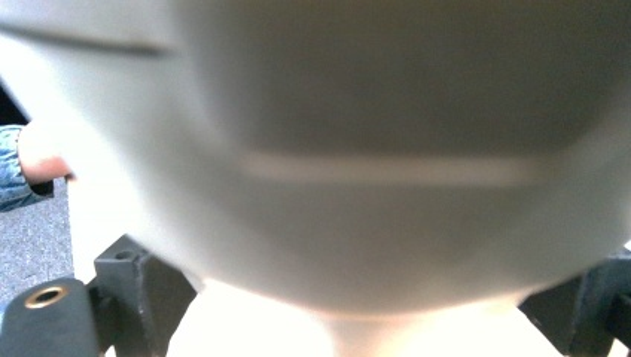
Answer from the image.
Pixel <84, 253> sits 255 mm from the camera.
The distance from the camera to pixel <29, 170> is 291 mm.
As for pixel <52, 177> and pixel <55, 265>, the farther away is pixel <55, 265>.
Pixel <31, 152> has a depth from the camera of 290 mm.
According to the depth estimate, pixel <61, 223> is 1135 mm from the camera.
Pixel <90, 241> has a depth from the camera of 263 mm.
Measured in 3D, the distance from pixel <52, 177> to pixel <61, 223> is 1058 mm.
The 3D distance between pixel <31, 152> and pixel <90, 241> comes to 107 mm.
